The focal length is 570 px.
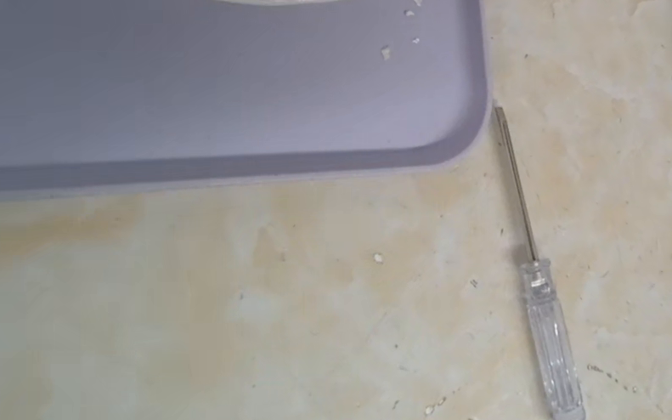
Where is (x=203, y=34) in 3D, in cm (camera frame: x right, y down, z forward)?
(-4.5, -6.1, 22.9)

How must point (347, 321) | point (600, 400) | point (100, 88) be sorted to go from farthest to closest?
point (600, 400), point (347, 321), point (100, 88)

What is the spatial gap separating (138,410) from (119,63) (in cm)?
10.7

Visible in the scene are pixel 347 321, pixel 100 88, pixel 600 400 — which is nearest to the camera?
pixel 100 88

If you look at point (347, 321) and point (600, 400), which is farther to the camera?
point (600, 400)

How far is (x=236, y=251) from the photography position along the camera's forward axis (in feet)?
0.77

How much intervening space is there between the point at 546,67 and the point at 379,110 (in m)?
0.09

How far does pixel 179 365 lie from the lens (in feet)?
0.76

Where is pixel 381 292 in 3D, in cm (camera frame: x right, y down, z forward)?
(2.1, 3.2, 24.8)

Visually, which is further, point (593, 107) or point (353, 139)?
point (593, 107)

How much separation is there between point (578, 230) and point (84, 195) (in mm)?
202

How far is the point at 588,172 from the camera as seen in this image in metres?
0.27

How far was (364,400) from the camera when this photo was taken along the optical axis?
9.69 inches

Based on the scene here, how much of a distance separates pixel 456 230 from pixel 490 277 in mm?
26

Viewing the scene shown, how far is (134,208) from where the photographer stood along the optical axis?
22.9 cm

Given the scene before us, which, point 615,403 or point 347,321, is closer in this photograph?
point 347,321

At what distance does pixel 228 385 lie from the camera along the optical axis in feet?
0.77

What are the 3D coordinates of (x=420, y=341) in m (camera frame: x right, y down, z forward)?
(0.037, 0.052, 0.252)

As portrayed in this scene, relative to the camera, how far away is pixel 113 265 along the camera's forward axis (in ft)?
0.74

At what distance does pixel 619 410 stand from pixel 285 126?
20.6cm

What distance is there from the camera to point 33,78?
21.8cm

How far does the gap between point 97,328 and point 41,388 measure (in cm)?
2.0

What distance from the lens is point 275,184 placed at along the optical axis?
0.24 m
